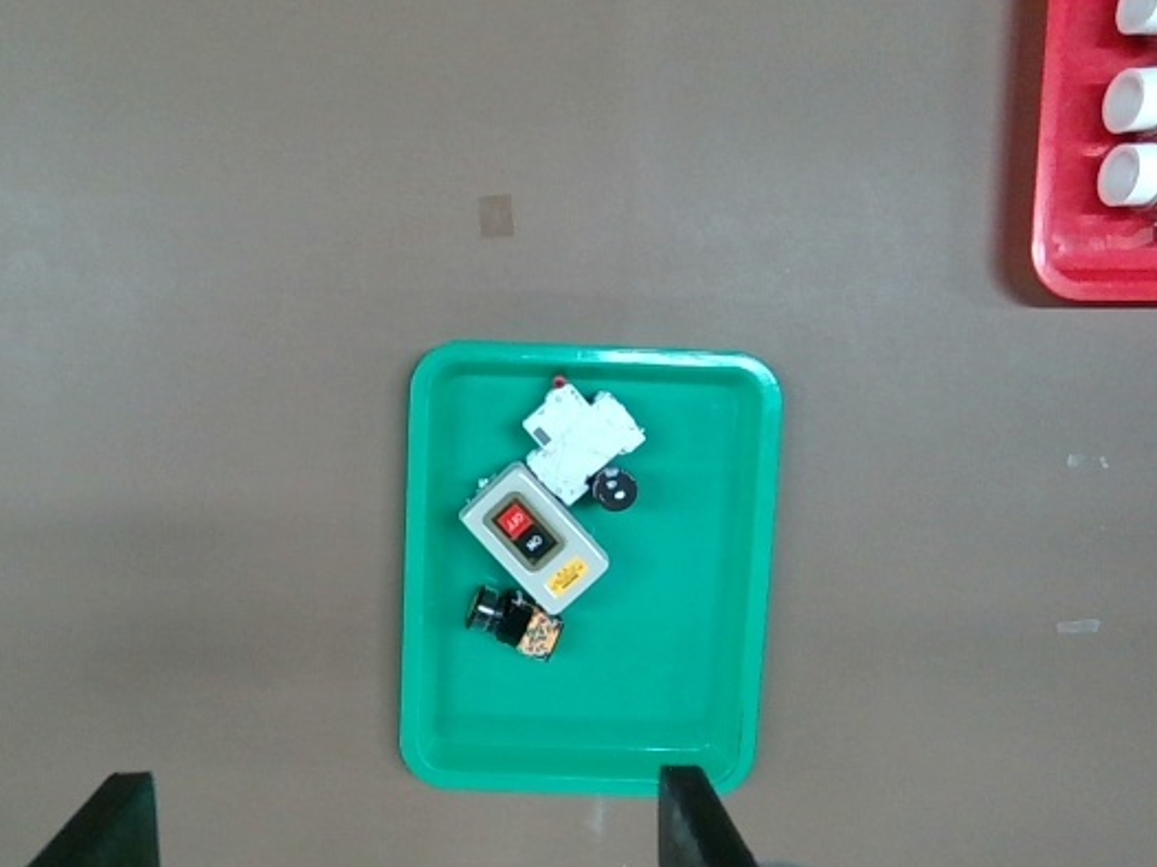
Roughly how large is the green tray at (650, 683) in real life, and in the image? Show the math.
Physical size: about 32.7 cm
Edge pixels: (578, 791), (598, 348)
Size in pixels = sqrt((598 - 578)^2 + (791 - 348)^2) = 443 px
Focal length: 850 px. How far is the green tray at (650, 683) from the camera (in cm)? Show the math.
Depth = focal length * physical size / size in pixels = 850 * 32.7 / 443 = 62.7 cm
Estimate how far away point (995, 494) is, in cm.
63.2
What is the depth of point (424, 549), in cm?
61.1
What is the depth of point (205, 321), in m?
0.62
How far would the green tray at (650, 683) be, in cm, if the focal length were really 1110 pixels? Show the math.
Depth = focal length * physical size / size in pixels = 1110 * 32.7 / 443 = 81.9 cm
